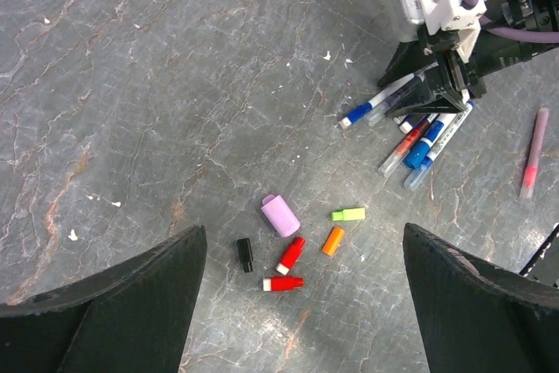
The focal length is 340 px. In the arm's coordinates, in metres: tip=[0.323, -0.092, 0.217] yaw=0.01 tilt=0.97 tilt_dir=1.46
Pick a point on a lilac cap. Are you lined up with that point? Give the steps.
Lilac cap: at (275, 209)
Where the gripper would land, going straight down: (272, 223)
Offset right in the picture ~ 0.004 m
Offset up in the picture ~ 0.014 m
Picture right, in the arm's axes = (cos(yaw), sin(yaw)) = (cos(0.01), sin(0.01)) = (1.000, 0.010)
Picture up, in the arm's axes = (-sin(yaw), cos(yaw)) = (-0.010, 1.000)
Move = offset right * picture right + offset up * picture up = 0.004 * (1.000, 0.010) + 0.014 * (-0.010, 1.000) = (0.004, 0.014) m
New position = tip + move = (0.323, -0.092) + (0.004, 0.014) = (0.327, -0.078) m
Length of the move = sqrt(0.004**2 + 0.014**2) = 0.015 m
Lined up (within 0.02 m)? 0.015 < 0.02, so yes
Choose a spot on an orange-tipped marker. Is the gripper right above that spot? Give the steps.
Orange-tipped marker: at (337, 233)
Where the gripper would land, going straight down: (272, 223)
Offset right in the picture ~ 0.070 m
Offset up in the picture ~ -0.011 m
Picture right, in the arm's axes = (cos(yaw), sin(yaw)) = (cos(0.01), sin(0.01)) = (1.000, 0.010)
Picture up, in the arm's axes = (-sin(yaw), cos(yaw)) = (-0.010, 1.000)
Move = offset right * picture right + offset up * picture up = 0.070 * (1.000, 0.010) + (-0.011) * (-0.010, 1.000) = (0.070, -0.010) m
New position = tip + move = (0.323, -0.092) + (0.070, -0.010) = (0.393, -0.102) m
Length of the move = sqrt(0.070**2 + (-0.010)**2) = 0.071 m
Lined up (within 0.02 m)? 0.071 >= 0.02, so no
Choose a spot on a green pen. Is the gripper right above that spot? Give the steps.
Green pen: at (349, 215)
Where the gripper would land, going straight down: (272, 223)
Offset right in the picture ~ 0.082 m
Offset up in the picture ~ 0.008 m
Picture right, in the arm's axes = (cos(yaw), sin(yaw)) = (cos(0.01), sin(0.01)) = (1.000, 0.010)
Picture up, in the arm's axes = (-sin(yaw), cos(yaw)) = (-0.010, 1.000)
Move = offset right * picture right + offset up * picture up = 0.082 * (1.000, 0.010) + 0.008 * (-0.010, 1.000) = (0.082, 0.009) m
New position = tip + move = (0.323, -0.092) + (0.082, 0.009) = (0.405, -0.083) m
Length of the move = sqrt(0.082**2 + 0.009**2) = 0.082 m
Lined up (within 0.02 m)? 0.082 >= 0.02, so no
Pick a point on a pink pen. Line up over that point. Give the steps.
Pink pen: at (542, 114)
Where the gripper would land, going straight down: (272, 223)
Offset right in the picture ~ 0.342 m
Offset up in the picture ~ 0.135 m
Picture right, in the arm's axes = (cos(yaw), sin(yaw)) = (cos(0.01), sin(0.01)) = (1.000, 0.010)
Picture up, in the arm's axes = (-sin(yaw), cos(yaw)) = (-0.010, 1.000)
Move = offset right * picture right + offset up * picture up = 0.342 * (1.000, 0.010) + 0.135 * (-0.010, 1.000) = (0.341, 0.138) m
New position = tip + move = (0.323, -0.092) + (0.341, 0.138) = (0.664, 0.046) m
Length of the move = sqrt(0.341**2 + 0.138**2) = 0.368 m
Lined up before the move (within 0.02 m)? 0.368 >= 0.02, so no
